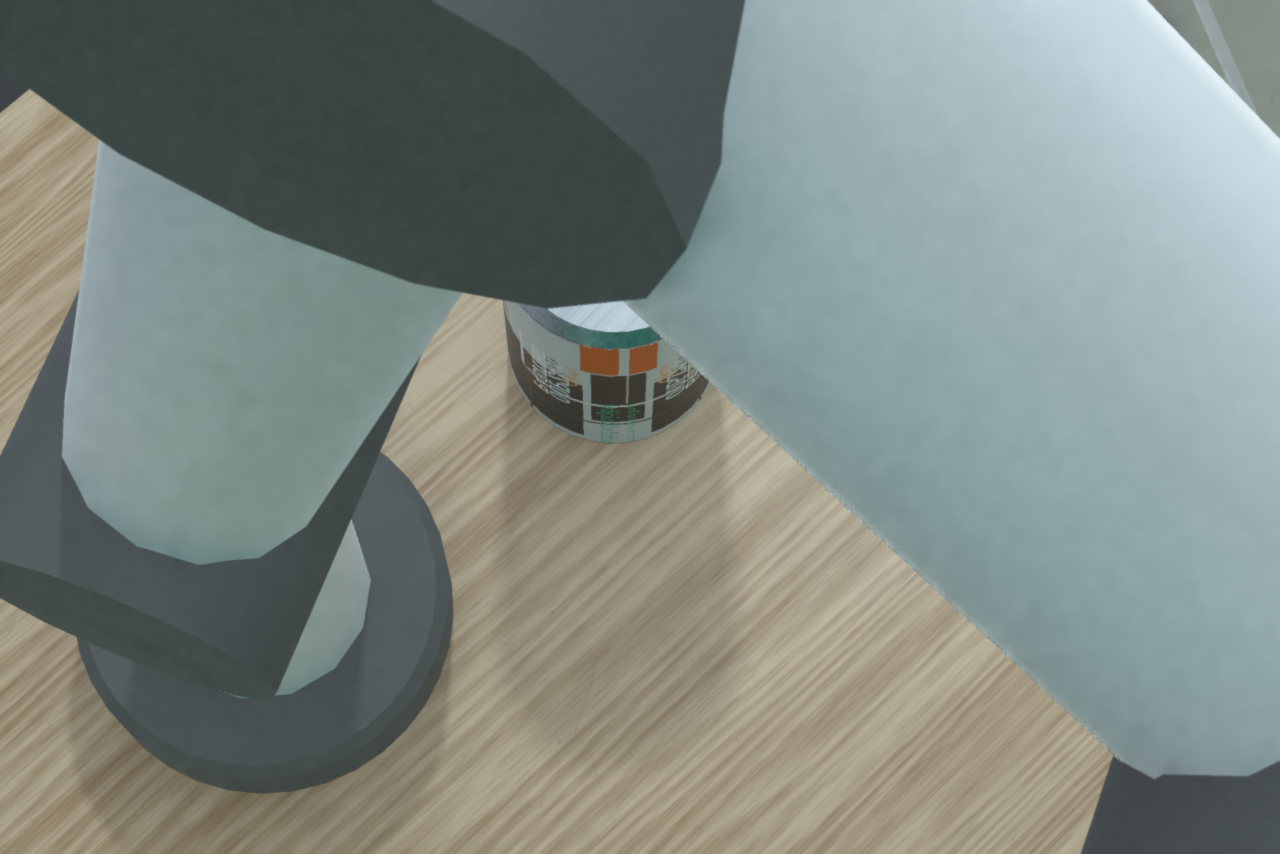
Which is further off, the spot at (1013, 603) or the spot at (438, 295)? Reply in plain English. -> It's the spot at (438, 295).
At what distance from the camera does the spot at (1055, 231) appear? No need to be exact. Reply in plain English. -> Approximately 0.31 m.
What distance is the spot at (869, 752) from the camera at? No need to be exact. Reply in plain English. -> I'd estimate 0.90 m.
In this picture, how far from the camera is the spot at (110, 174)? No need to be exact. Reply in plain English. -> About 0.45 m.
